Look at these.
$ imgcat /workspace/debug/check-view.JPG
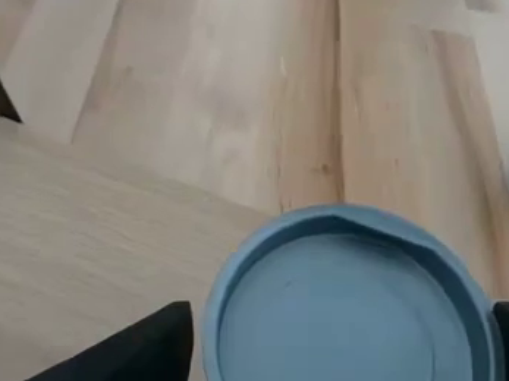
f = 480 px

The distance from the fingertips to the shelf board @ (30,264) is 0.113 m.
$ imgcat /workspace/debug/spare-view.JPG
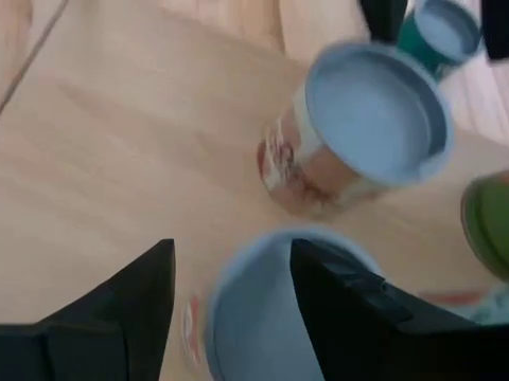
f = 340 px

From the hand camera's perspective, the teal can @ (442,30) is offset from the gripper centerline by 0.081 m up.
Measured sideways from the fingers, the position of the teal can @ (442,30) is 0.178 m right.
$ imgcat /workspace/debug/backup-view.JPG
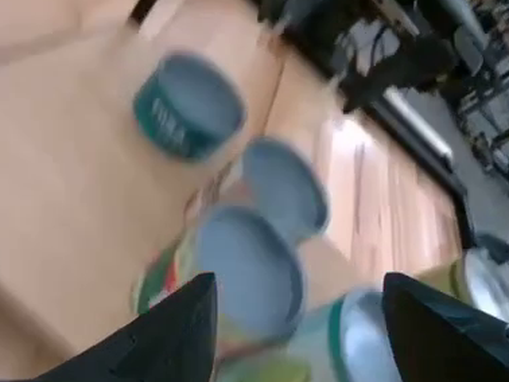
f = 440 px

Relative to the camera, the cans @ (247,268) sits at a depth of 0.179 m.
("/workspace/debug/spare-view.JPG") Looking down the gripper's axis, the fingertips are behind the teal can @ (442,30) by 0.203 m.
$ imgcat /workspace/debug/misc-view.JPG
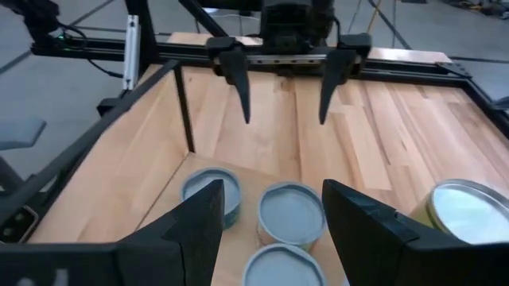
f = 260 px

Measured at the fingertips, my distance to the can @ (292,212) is 0.134 m.
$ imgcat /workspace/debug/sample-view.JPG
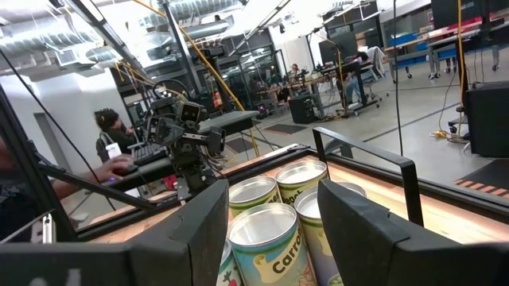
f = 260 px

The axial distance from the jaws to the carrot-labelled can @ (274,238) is 0.075 m.
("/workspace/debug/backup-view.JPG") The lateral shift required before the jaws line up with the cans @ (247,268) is 0.018 m left.
